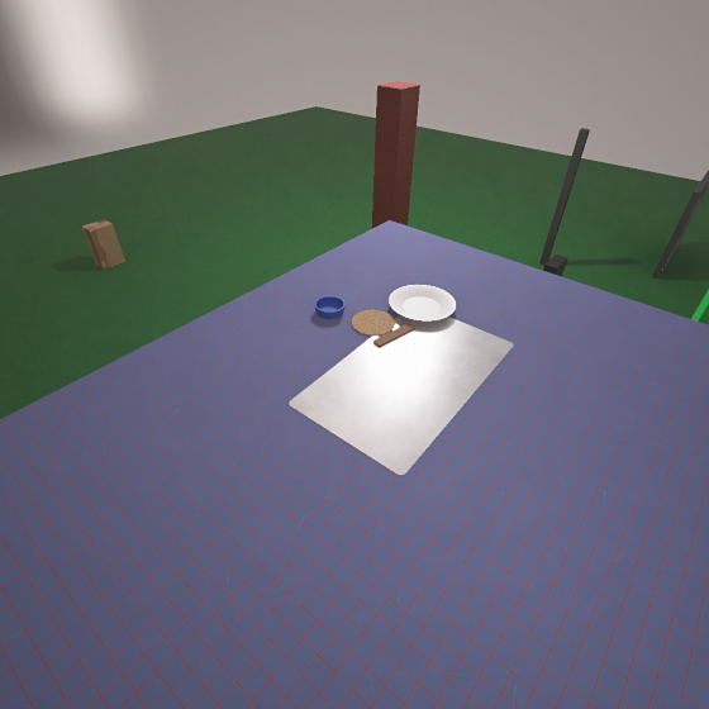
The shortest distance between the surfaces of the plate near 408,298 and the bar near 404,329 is 0.012 metres.
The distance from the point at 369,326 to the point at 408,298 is 0.163 metres.
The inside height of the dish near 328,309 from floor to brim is 0.018 metres.
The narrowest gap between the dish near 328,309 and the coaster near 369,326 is 0.029 metres.
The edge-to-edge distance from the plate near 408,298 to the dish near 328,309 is 0.111 metres.
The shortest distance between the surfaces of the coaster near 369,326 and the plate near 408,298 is 0.016 metres.
